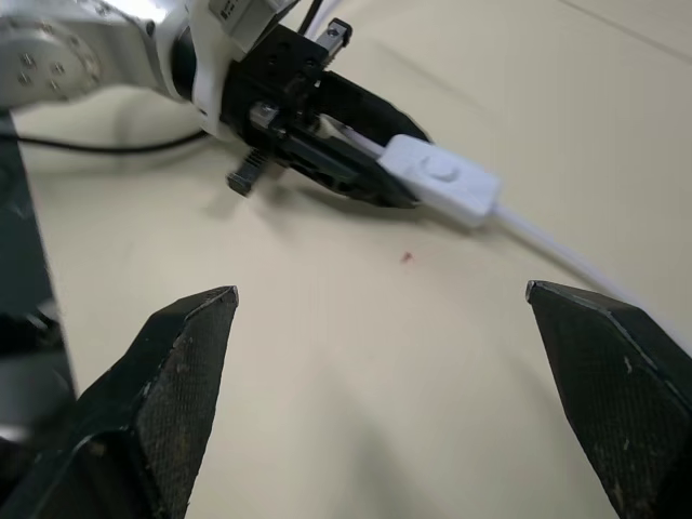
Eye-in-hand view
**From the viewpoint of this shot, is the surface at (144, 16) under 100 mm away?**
No.

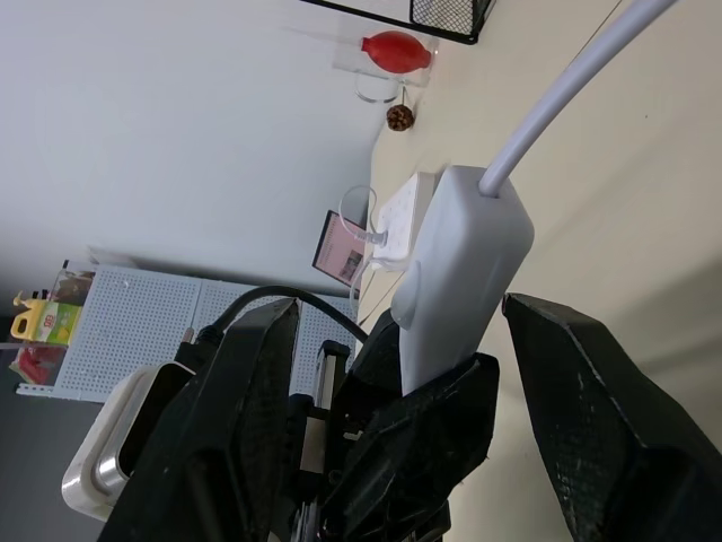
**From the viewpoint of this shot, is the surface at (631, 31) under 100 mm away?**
Yes.

